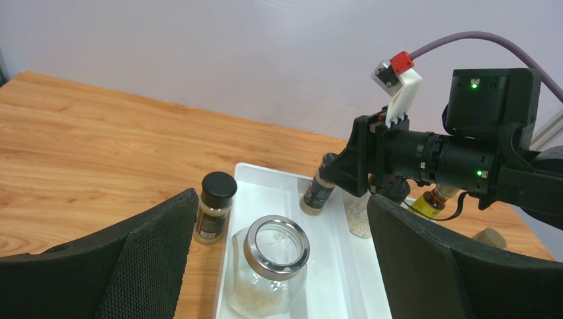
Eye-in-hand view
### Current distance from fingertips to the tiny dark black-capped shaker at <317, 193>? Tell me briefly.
Estimated at 11.9 inches.

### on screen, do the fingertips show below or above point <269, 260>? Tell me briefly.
In the picture, the fingertips are above point <269, 260>.

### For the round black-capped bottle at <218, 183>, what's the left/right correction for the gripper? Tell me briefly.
For the round black-capped bottle at <218, 183>: 3.2 inches left.

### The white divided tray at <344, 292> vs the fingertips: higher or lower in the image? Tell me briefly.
The white divided tray at <344, 292> is lower in the image.

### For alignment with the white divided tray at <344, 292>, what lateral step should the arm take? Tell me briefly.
Should be 3.2 inches right.

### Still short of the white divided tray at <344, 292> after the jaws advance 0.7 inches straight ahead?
yes

